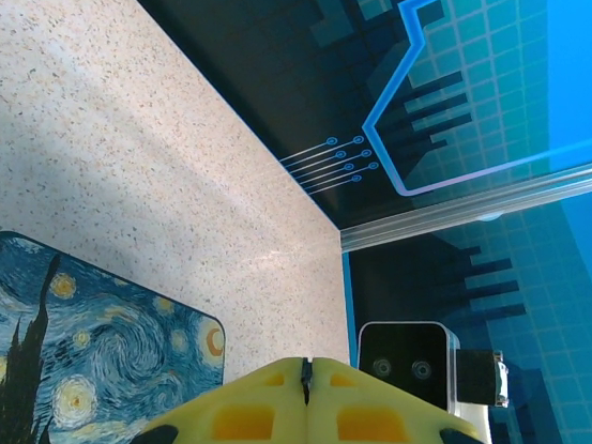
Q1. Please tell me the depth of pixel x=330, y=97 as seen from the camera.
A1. approx. 60.1 cm

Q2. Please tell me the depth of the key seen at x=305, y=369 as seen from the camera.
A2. approx. 8.3 cm

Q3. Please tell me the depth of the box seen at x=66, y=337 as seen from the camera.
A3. approx. 19.9 cm

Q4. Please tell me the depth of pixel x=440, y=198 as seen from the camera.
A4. approx. 81.5 cm

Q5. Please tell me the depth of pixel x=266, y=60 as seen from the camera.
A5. approx. 54.5 cm

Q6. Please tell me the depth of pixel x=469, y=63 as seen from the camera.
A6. approx. 55.6 cm

